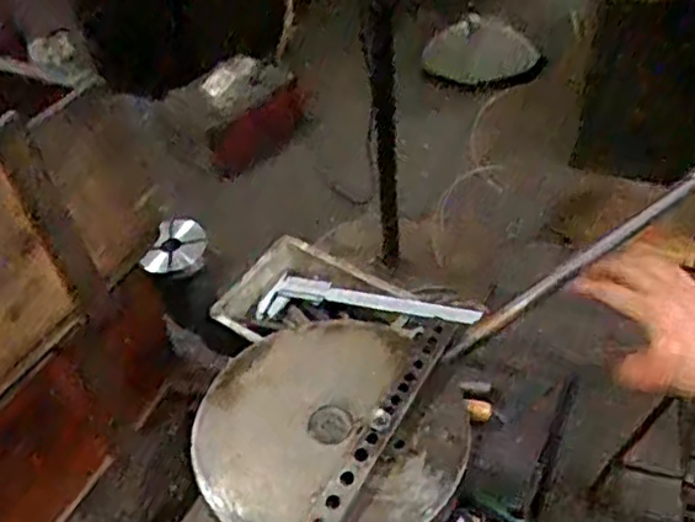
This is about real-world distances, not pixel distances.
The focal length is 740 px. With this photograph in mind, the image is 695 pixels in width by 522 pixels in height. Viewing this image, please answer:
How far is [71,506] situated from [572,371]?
1.476 ft

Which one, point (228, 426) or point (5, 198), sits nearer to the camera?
point (5, 198)

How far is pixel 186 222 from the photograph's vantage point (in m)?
0.731

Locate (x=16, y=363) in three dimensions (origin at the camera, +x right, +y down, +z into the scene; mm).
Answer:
(-232, 72, 528)

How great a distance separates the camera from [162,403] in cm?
70.2

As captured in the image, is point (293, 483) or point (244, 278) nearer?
point (293, 483)

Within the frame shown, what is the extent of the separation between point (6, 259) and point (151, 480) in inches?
10.48

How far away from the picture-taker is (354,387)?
53.7 centimetres

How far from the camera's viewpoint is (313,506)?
470 mm

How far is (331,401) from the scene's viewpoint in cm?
53.3

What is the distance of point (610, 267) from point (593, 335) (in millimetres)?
69

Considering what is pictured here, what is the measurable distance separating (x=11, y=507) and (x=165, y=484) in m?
0.124

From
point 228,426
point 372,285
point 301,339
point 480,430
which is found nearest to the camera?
point 228,426

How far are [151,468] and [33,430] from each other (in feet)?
0.352

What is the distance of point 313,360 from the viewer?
22.17 inches

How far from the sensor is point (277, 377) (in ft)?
1.830

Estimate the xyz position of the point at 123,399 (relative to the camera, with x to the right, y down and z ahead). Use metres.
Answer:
(-0.201, 0.124, 0.673)

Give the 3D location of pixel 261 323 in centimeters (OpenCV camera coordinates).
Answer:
(-8.7, 6.3, 75.7)

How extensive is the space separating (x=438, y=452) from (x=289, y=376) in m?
0.127

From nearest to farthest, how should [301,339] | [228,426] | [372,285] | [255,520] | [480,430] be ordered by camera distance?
[255,520] < [228,426] < [301,339] < [480,430] < [372,285]

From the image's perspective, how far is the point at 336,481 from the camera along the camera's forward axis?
0.474 meters

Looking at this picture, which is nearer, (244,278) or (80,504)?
(80,504)

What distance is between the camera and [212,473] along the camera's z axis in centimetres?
49.6
